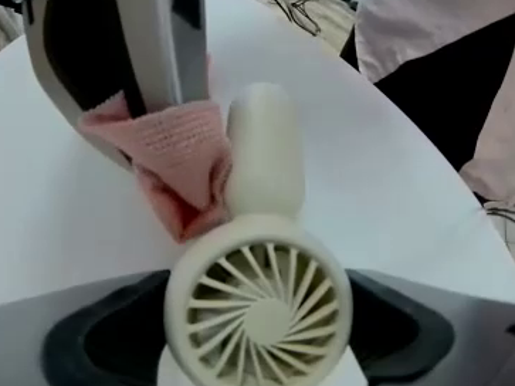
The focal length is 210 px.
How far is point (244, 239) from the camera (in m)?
0.085
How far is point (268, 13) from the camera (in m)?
0.200
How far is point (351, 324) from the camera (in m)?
0.082
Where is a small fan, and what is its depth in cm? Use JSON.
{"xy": [258, 298], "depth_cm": 8.0}
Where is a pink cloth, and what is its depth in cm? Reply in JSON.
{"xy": [179, 152], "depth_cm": 7.1}
